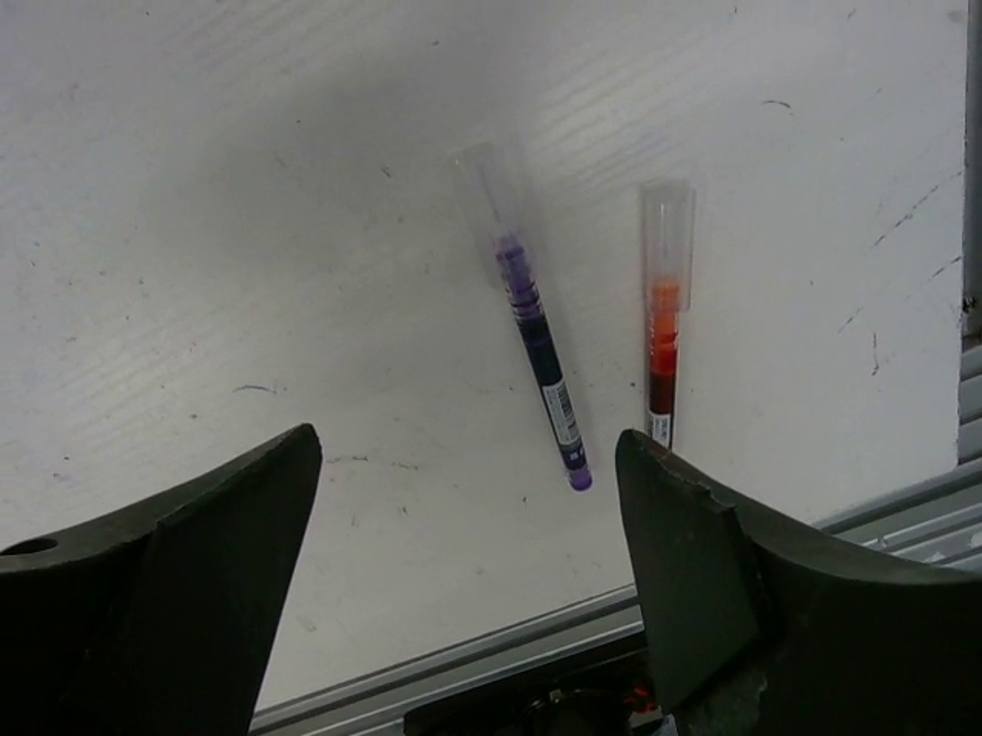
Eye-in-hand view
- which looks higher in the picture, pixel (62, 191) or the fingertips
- Pixel (62, 191).
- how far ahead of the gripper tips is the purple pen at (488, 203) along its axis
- 73 millimetres.
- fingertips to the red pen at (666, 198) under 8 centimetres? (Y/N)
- N.
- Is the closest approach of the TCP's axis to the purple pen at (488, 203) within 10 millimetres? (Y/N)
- N.
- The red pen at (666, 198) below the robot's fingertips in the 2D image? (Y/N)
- N.
